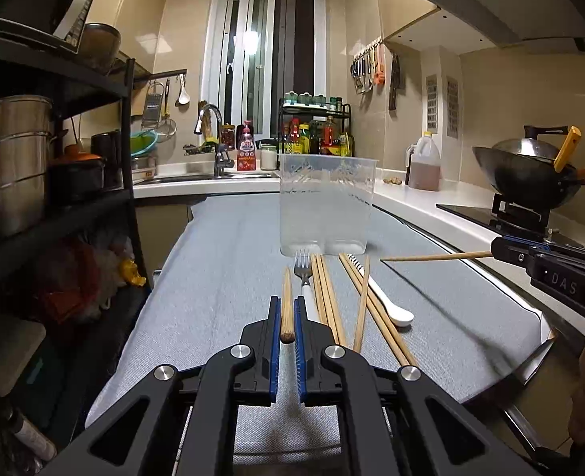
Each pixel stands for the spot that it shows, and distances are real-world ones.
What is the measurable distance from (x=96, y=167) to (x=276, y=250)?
634mm

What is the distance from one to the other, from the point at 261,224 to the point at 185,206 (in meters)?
0.439

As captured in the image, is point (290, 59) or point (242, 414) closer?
point (242, 414)

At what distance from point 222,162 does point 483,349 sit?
4.087 ft

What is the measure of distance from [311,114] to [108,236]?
1166mm

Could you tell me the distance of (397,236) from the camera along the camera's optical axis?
47.2cm

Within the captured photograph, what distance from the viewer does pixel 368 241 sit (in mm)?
447

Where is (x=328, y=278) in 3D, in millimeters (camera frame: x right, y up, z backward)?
(46, -51, -308)

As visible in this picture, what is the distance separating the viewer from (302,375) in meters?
0.070

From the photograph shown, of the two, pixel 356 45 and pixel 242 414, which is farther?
pixel 356 45

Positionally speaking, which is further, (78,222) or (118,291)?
(118,291)

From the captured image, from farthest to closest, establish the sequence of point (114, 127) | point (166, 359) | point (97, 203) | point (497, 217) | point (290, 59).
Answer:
1. point (290, 59)
2. point (114, 127)
3. point (97, 203)
4. point (497, 217)
5. point (166, 359)

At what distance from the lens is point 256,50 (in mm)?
1217

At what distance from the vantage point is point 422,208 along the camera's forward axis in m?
0.509

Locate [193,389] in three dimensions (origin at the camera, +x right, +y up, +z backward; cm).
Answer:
(-3.1, -4.8, -6.2)

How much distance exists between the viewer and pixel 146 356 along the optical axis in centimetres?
16.4

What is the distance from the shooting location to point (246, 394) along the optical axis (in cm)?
6.3

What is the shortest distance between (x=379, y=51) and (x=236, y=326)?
1.238 meters

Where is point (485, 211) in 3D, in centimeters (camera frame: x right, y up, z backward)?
(53.6, 7.4, -52.4)

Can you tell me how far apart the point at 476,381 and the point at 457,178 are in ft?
3.596

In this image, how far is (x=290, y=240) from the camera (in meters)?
0.377

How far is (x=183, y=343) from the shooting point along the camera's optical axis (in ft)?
0.614

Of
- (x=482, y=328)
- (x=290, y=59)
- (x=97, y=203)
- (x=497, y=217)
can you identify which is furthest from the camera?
(x=290, y=59)
